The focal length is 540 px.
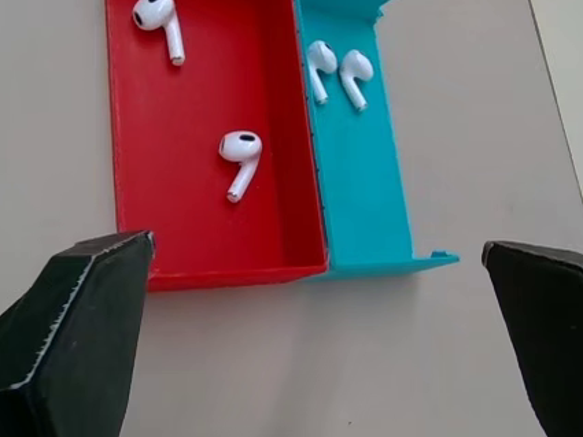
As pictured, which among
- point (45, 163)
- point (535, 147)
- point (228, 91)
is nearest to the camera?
point (45, 163)

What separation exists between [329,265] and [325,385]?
5.3 centimetres

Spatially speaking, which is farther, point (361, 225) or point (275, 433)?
point (361, 225)

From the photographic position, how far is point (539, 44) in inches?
15.72

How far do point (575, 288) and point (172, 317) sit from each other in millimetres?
157

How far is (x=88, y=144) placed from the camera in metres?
0.207

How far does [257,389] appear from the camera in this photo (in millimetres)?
213

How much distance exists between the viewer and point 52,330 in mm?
63

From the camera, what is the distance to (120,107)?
0.706 ft

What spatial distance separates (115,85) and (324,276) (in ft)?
0.377

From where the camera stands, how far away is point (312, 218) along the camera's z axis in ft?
0.721

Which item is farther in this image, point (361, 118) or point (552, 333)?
point (361, 118)

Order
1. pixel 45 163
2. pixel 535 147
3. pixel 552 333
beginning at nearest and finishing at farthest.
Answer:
pixel 552 333
pixel 45 163
pixel 535 147

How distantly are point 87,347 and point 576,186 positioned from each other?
37.4 centimetres

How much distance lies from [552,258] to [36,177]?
0.570 ft

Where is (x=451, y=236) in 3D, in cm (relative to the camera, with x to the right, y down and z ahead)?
(8.5, 0.9, 29.0)

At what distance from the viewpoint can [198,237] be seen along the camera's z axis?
0.710 feet

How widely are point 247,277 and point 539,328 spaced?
125 mm

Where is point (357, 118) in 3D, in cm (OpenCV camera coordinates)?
(3.3, -5.1, 27.7)

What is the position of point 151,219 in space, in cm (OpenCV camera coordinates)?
(-5.4, 0.0, 20.9)

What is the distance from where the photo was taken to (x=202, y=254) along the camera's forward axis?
215 mm

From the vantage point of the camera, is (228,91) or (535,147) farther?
(535,147)

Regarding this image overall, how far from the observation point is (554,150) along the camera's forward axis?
37.0cm
